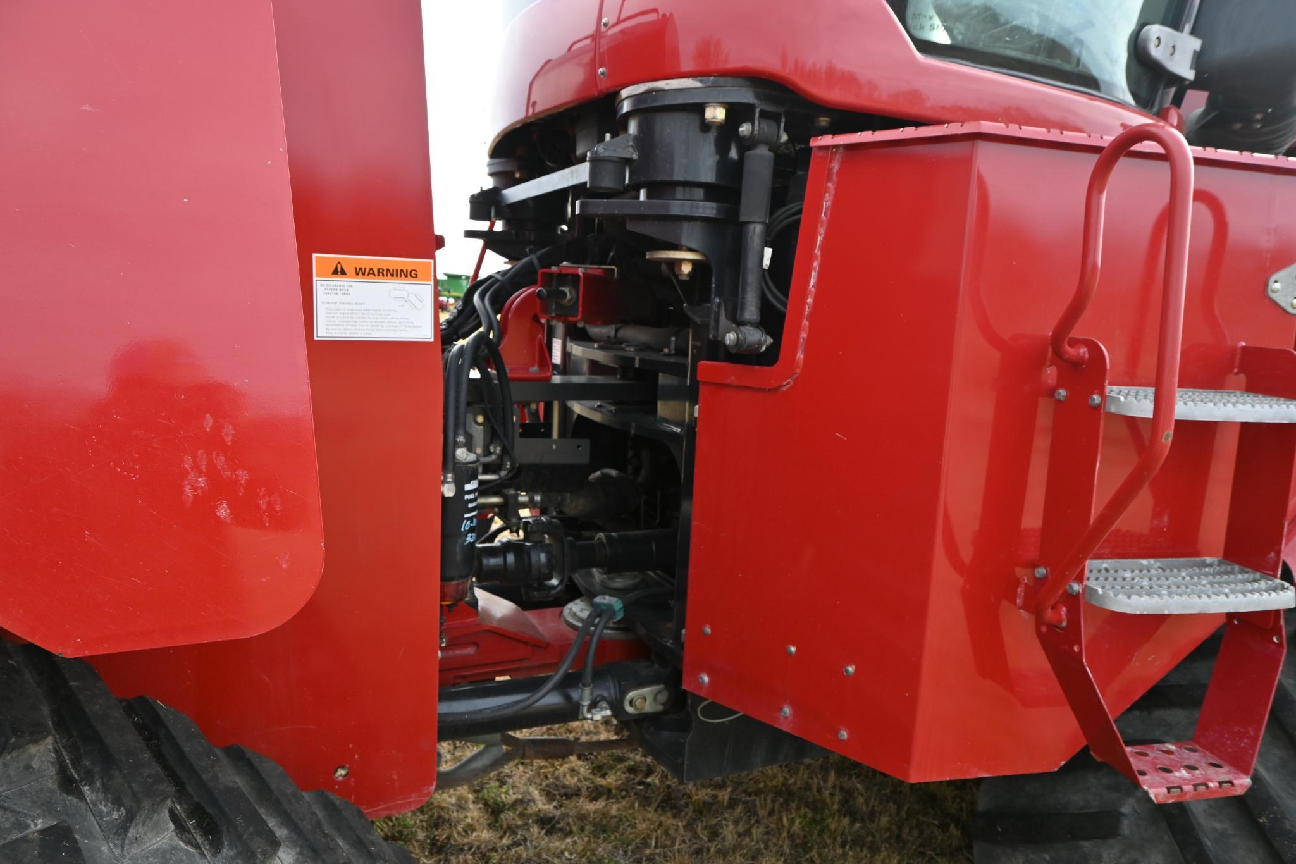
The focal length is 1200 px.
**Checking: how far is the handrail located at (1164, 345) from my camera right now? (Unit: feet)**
6.4 ft

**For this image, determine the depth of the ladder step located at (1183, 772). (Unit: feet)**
7.3 ft

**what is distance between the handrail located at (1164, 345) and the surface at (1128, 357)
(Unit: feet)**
0.9 ft

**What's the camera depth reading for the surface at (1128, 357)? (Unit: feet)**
7.4 ft

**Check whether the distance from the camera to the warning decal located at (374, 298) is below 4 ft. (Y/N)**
N

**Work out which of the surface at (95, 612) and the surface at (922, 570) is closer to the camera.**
the surface at (95, 612)

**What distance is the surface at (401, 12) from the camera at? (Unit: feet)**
6.5 ft

